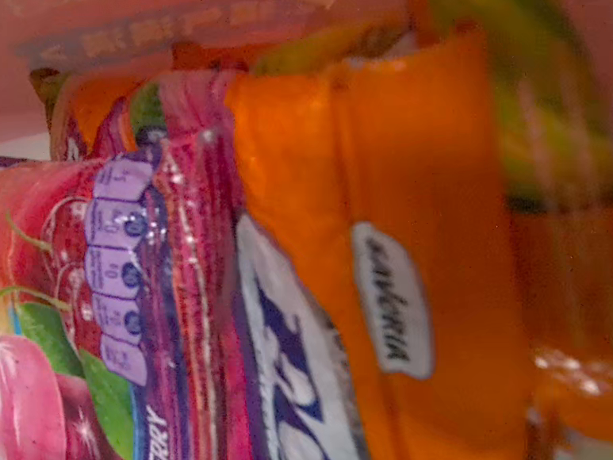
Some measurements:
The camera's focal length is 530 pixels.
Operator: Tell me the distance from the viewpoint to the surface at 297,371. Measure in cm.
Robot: 9.1 centimetres
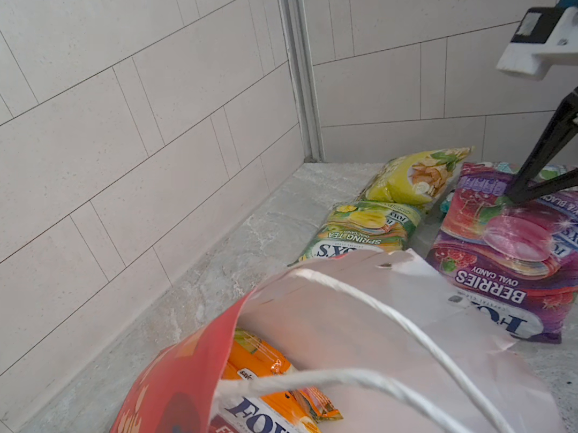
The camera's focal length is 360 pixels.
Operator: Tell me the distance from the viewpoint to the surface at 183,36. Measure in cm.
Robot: 59.9 centimetres
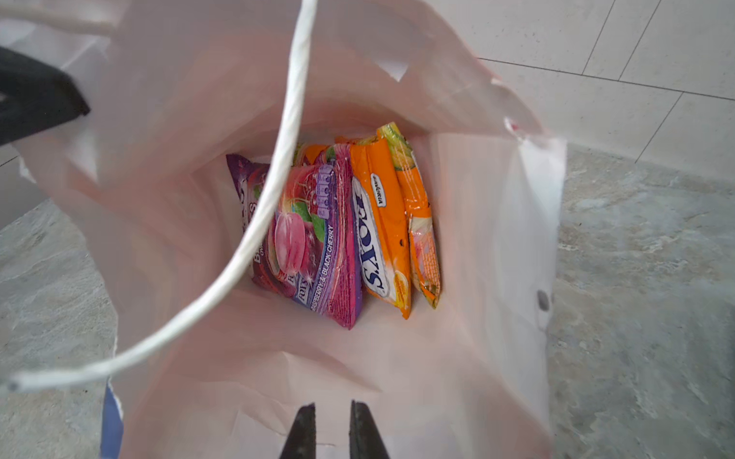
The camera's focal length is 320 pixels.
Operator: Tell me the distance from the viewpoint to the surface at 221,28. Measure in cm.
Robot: 10.4 centimetres
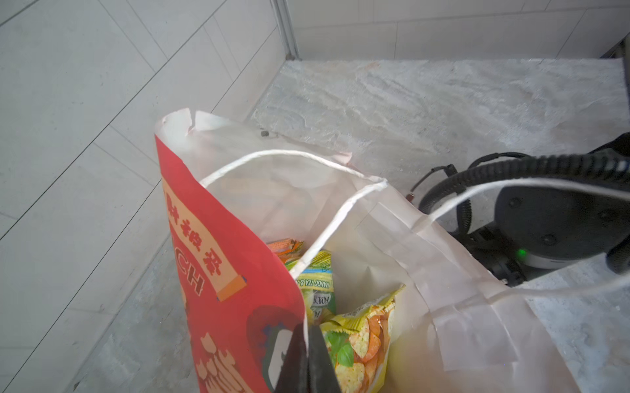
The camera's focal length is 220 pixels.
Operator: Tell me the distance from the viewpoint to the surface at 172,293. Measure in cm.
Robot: 41.2 centimetres
